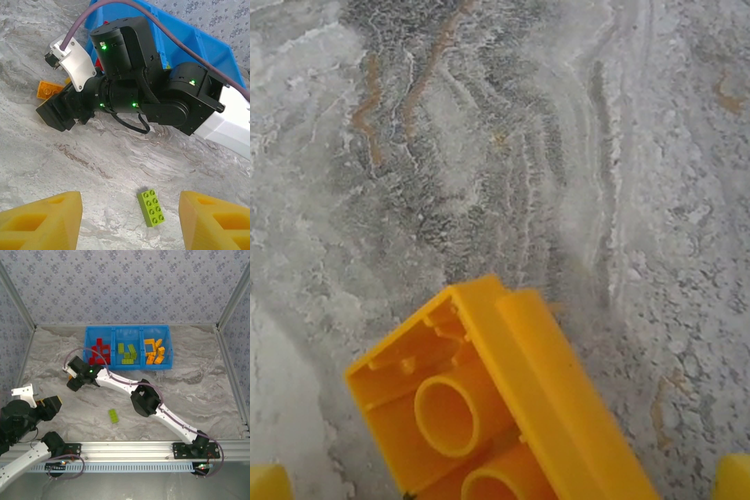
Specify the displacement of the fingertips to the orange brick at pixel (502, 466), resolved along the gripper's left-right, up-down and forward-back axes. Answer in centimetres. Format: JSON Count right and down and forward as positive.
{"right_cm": 0.0, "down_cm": -1.2, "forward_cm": -0.8}
